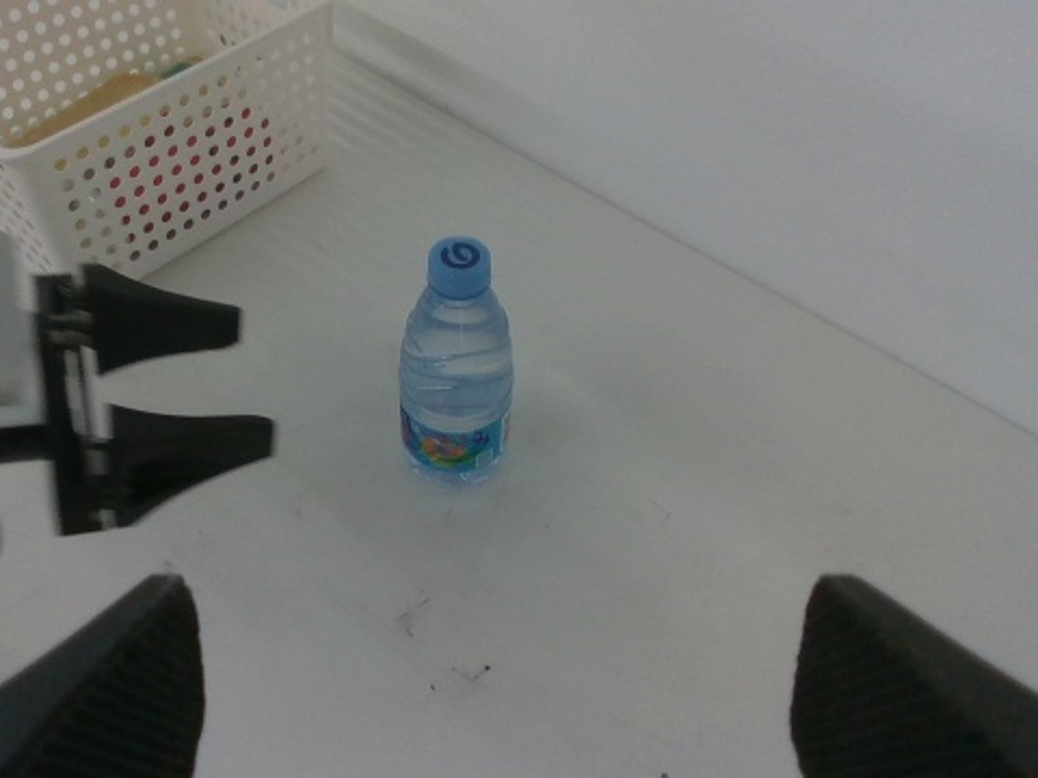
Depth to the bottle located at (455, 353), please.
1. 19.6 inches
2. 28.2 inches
1. 19.6 inches
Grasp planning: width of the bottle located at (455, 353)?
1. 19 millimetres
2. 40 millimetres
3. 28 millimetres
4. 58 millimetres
4. 58 millimetres
